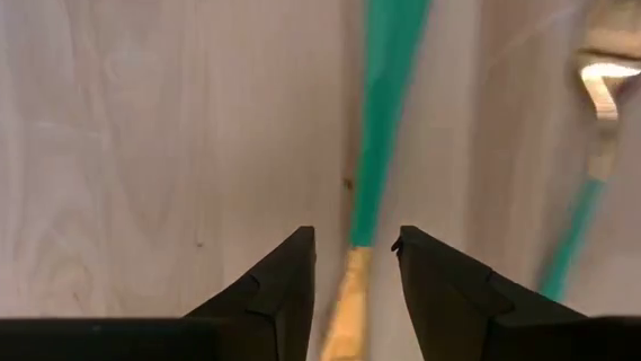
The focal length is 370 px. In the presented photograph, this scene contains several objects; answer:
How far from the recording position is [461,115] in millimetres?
136

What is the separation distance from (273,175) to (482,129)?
3.18 inches

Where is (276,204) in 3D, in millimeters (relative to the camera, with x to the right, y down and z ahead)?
(-17, 9, 140)

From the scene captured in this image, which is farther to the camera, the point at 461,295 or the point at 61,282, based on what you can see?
the point at 61,282

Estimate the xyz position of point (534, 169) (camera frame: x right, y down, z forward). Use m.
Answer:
(0.083, -0.004, 0.140)

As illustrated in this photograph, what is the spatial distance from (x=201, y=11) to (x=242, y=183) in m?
0.062

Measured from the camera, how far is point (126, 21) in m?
0.128

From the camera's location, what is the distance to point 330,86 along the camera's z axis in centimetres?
13.3

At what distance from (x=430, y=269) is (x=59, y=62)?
0.142 meters

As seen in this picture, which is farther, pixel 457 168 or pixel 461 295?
pixel 457 168

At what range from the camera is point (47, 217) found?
5.46 inches

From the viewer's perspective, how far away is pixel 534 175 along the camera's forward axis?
14.0 centimetres

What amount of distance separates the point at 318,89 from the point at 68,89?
0.090 m

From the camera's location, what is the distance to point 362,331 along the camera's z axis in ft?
0.480

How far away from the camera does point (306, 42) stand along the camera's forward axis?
13.0 cm

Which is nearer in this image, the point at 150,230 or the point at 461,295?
the point at 461,295

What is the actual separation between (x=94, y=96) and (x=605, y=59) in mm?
188

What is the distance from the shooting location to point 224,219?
0.460ft

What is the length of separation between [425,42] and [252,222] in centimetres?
9.2

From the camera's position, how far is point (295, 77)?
13.2cm

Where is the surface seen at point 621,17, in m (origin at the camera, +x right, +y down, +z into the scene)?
(0.110, -0.059, 0.132)
